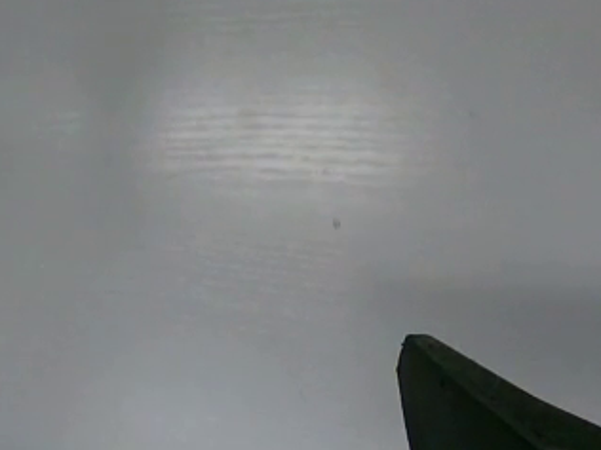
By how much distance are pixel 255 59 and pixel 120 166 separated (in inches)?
3.20

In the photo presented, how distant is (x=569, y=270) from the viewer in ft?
1.002

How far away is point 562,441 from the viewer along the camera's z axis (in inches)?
3.64

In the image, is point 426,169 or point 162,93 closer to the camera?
point 426,169

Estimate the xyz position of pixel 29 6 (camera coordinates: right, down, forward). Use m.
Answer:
(-0.134, -0.108, 0.358)

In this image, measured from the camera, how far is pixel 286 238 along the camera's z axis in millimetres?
334

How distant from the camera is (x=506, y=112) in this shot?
30.7 centimetres

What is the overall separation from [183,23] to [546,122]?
161 millimetres

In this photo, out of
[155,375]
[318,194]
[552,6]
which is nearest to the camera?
[552,6]

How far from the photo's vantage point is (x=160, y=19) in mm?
342

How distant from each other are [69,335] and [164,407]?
0.202 feet

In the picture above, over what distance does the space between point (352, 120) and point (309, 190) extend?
3.5cm

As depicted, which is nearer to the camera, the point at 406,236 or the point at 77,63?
the point at 406,236

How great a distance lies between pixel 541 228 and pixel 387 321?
0.237 ft

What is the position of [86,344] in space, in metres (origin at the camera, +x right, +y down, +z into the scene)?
(-0.108, 0.060, 0.365)

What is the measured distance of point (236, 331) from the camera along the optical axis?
0.343 m

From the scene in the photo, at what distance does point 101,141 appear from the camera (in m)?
0.351

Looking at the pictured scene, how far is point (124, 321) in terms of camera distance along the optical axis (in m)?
0.358

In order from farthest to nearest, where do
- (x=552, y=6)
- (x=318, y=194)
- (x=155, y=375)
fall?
(x=155, y=375), (x=318, y=194), (x=552, y=6)

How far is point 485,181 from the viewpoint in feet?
1.019

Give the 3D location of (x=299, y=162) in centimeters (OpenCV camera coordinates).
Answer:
(-0.1, -2.7, 33.0)

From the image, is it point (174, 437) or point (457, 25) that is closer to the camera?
point (457, 25)

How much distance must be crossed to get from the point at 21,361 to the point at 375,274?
19.2 centimetres
